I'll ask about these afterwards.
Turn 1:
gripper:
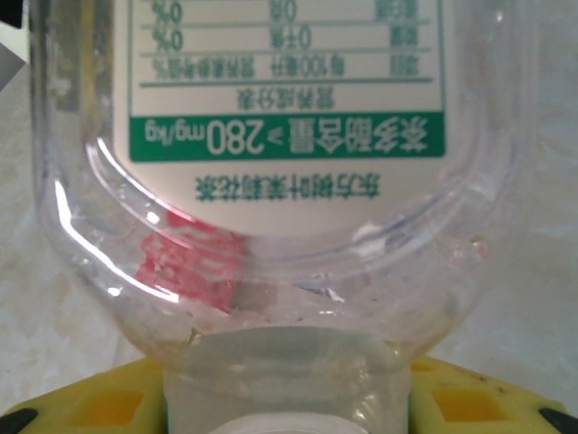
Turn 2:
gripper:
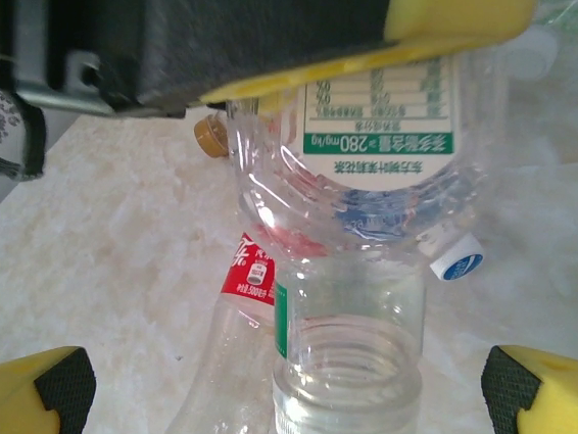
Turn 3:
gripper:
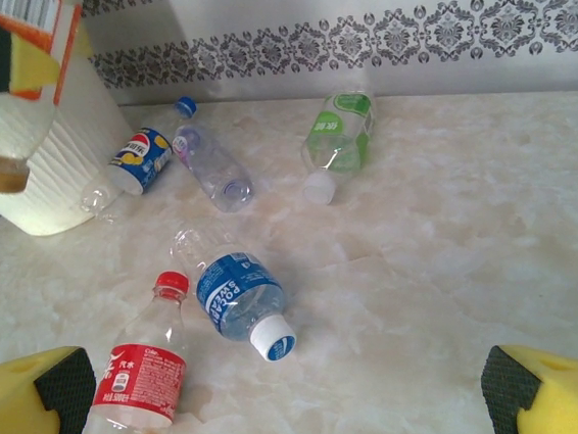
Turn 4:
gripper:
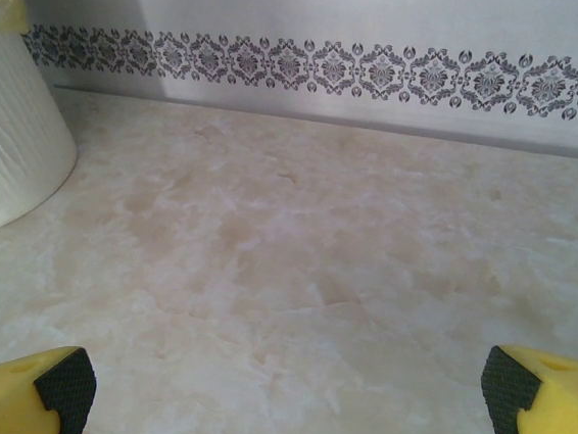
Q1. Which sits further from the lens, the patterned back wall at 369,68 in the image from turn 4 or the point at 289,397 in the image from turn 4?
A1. the patterned back wall at 369,68 in the image from turn 4

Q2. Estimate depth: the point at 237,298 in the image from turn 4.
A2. 37.2 cm

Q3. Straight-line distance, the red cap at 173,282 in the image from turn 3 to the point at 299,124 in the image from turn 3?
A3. 28.8 cm

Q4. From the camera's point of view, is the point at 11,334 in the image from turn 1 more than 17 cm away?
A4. yes

